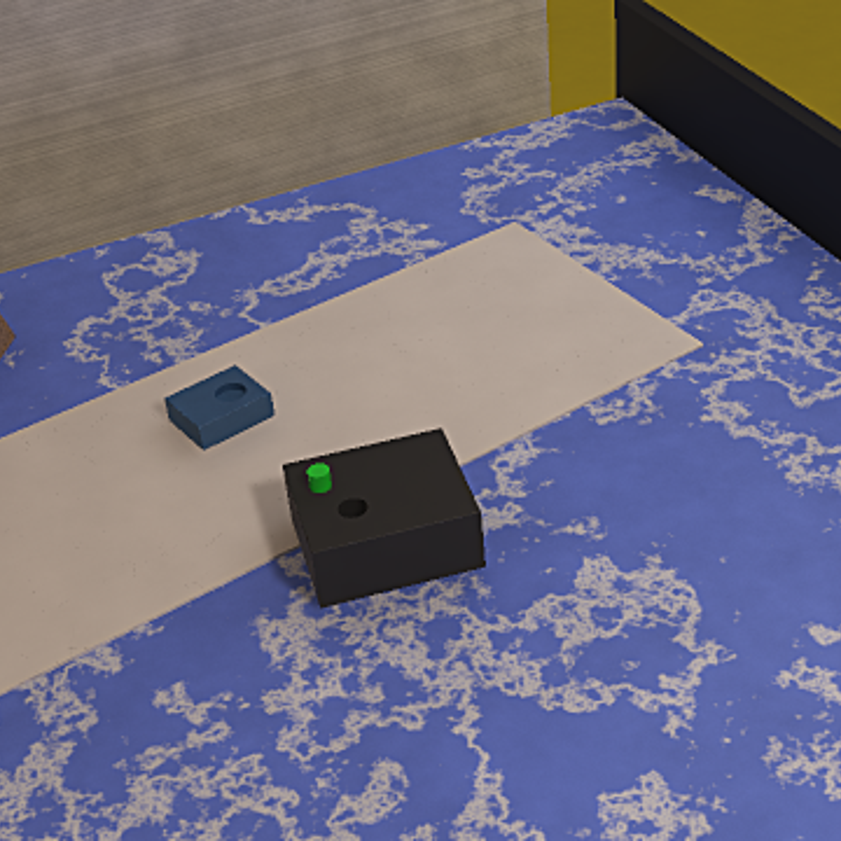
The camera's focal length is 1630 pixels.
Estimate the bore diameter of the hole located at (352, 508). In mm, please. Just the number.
20

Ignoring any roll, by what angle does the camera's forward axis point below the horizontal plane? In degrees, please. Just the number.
37

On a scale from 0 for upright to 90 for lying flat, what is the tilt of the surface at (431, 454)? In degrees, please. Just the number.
90

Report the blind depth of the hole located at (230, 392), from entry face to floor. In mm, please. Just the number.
6

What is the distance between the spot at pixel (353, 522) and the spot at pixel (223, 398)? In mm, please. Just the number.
229

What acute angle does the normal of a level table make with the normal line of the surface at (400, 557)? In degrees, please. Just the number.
90

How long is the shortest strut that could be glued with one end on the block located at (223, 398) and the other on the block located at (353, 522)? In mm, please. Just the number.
112

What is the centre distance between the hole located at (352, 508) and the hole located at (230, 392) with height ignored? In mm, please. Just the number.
208

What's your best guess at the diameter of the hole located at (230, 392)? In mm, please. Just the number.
24

